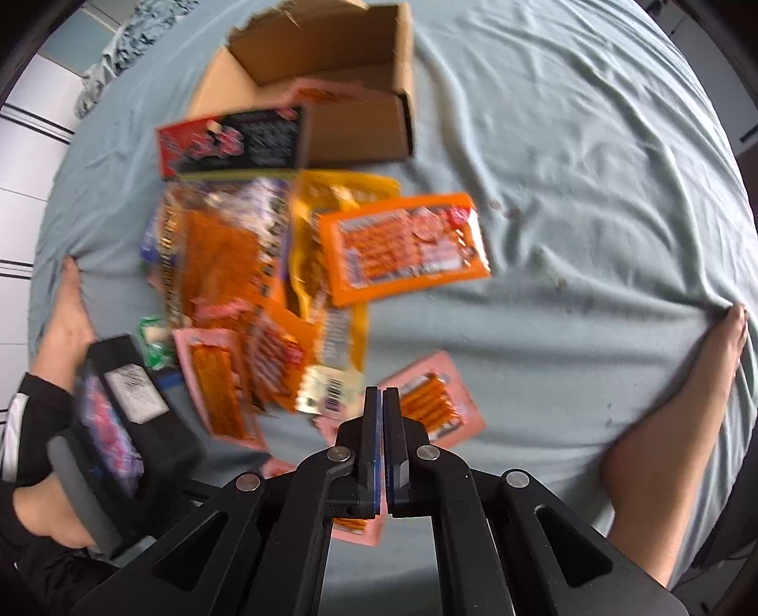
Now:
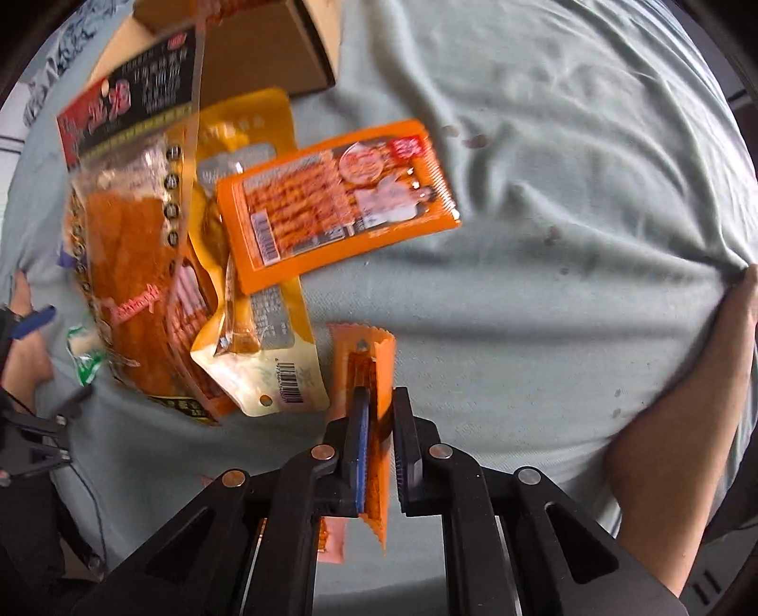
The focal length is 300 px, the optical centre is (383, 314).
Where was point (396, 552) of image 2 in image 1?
hidden
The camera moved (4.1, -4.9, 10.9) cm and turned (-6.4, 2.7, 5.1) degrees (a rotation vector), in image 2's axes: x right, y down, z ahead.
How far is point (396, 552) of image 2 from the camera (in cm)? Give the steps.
Same point in image 1: hidden, so can't triangulate
Estimated depth ≈ 18.4 cm
